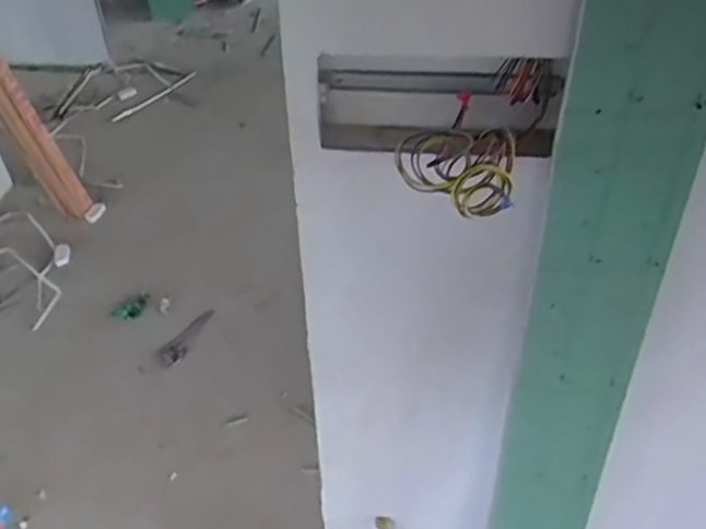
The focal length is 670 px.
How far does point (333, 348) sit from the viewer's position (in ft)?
5.156

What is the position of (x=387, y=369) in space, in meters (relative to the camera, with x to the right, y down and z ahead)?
(0.083, 0.254, 1.610)

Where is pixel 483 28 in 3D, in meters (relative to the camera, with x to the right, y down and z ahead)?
(0.210, -0.379, 1.076)

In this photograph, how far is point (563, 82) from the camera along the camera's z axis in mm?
1063

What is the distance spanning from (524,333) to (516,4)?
0.691 meters

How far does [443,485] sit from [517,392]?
0.472 metres

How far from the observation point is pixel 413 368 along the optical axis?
1.591 m

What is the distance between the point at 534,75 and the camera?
1.084 metres

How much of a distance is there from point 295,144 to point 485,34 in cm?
38.1

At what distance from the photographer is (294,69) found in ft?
3.697

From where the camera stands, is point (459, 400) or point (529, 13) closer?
point (529, 13)

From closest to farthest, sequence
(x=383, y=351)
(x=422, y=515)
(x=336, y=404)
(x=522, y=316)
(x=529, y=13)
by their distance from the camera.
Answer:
(x=529, y=13) < (x=522, y=316) < (x=383, y=351) < (x=336, y=404) < (x=422, y=515)

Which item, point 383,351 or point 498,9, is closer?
point 498,9

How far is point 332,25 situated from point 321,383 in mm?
851

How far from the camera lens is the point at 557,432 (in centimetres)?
155.8

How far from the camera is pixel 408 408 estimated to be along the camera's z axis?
1697 millimetres

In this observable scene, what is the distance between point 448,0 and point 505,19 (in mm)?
111

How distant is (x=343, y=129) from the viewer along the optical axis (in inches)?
49.46

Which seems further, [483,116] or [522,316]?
[522,316]

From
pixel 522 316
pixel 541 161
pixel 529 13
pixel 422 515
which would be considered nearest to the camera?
pixel 529 13

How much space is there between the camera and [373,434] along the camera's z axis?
69.72 inches

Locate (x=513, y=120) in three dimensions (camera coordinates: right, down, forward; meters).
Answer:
(0.278, -0.250, 1.163)

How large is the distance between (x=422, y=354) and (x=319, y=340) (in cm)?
24.3
